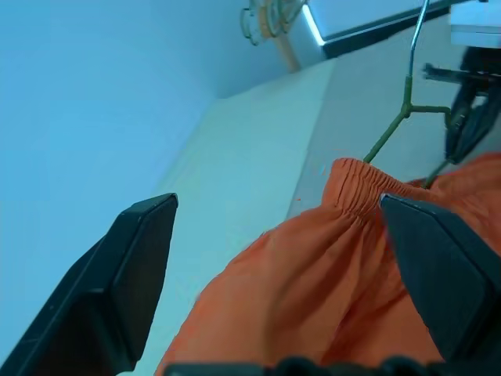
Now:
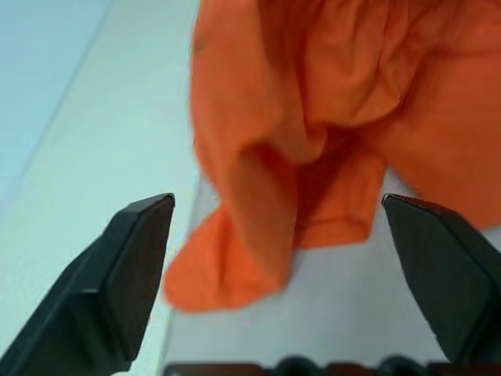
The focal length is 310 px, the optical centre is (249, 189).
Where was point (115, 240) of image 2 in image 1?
on the gripper
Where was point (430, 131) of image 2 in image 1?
hidden
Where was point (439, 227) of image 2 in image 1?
on the gripper
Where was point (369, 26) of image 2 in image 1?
hidden
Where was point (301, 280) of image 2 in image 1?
out of view
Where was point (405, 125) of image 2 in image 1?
hidden
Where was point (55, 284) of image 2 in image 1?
on the gripper
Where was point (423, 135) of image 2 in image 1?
hidden
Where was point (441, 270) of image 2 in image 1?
on the gripper
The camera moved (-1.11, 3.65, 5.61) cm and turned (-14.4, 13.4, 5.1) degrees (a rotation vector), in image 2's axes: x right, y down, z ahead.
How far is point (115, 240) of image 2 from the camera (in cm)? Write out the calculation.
Same point in image 1: it moves with the camera, so can't triangulate
Depth ~ 7.0 cm
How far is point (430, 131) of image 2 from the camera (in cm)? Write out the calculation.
Same point in image 1: hidden, so can't triangulate
Depth ~ 20.2 cm
